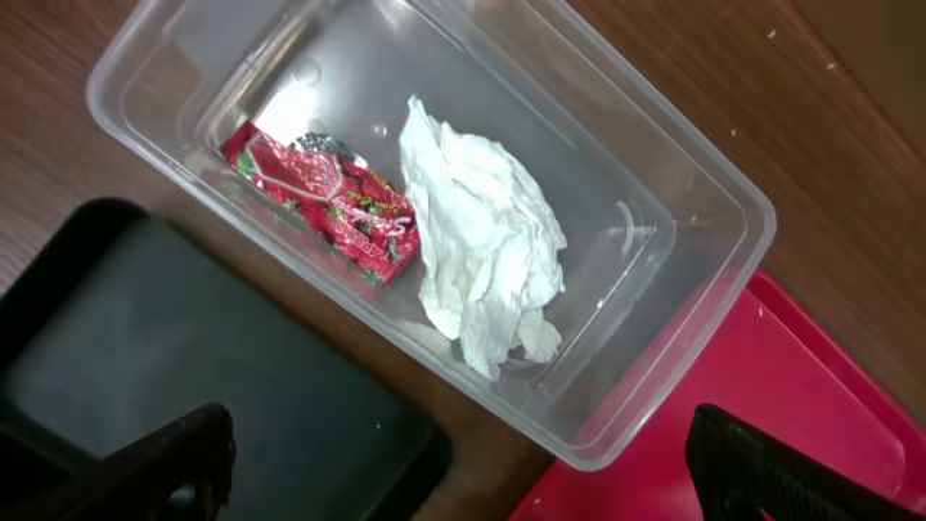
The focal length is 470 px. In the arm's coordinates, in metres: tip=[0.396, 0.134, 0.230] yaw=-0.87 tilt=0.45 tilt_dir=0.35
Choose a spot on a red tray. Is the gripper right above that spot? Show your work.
Red tray: pixel (773, 371)
Going straight down, the gripper lands at: (407, 298)
Offset right in the picture ≈ 0.303 m
Offset up in the picture ≈ -0.064 m
Picture right, in the arm's axes = (cos(yaw), sin(yaw)) = (cos(-0.87), sin(-0.87)) = (0.645, -0.764)
Picture up, in the arm's axes = (-sin(yaw), cos(yaw)) = (0.764, 0.645)
Move = offset right · picture right + offset up · picture up = 0.303 · (0.645, -0.764) + (-0.064) · (0.764, 0.645) = (0.147, -0.273) m
New position = tip + move = (0.396, 0.134) + (0.147, -0.273) = (0.543, -0.139) m
Distance to move = √(0.147² + (-0.273)²) = 0.310 m
Lined up (within 0.02 m)? 0.310 ≥ 0.02, so no
